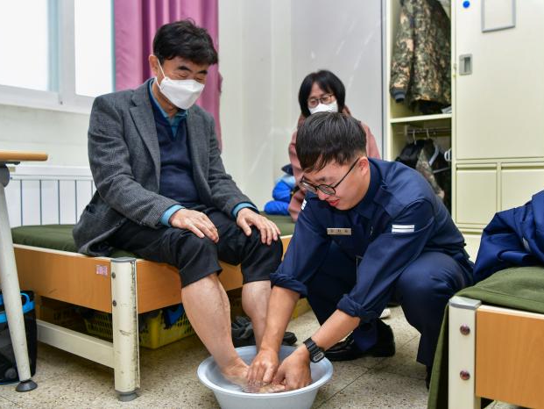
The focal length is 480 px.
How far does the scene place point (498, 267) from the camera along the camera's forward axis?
41.3 inches

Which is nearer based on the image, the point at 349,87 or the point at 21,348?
the point at 21,348

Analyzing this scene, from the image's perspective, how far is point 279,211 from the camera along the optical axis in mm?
2386

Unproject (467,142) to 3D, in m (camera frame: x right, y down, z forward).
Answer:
(0.94, -0.30, 2.30)

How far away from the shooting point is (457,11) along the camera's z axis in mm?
2297

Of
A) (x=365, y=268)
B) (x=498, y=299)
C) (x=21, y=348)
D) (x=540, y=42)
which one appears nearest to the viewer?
(x=498, y=299)

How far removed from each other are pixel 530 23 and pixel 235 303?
1784 millimetres

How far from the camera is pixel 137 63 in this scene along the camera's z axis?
245cm

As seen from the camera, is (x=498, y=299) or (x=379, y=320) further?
(x=379, y=320)

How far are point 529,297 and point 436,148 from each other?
191 cm

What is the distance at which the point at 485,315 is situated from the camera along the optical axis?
2.42 ft

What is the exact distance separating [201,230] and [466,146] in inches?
62.1

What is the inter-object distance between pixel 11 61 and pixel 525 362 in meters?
2.31

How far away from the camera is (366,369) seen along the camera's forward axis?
1.41 metres

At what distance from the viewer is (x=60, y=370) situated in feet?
4.80

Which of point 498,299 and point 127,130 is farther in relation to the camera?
point 127,130

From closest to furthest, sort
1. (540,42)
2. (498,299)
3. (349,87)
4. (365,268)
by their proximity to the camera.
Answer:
(498,299) → (365,268) → (540,42) → (349,87)

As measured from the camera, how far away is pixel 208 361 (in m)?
1.16

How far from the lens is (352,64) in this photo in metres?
3.11

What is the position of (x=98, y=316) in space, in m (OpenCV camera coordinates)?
(-0.58, 0.37, 1.62)

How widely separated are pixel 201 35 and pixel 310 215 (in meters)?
0.64

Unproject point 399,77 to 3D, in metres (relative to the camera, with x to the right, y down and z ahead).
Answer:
(0.66, -0.66, 2.49)

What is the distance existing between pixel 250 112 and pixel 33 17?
4.73 feet
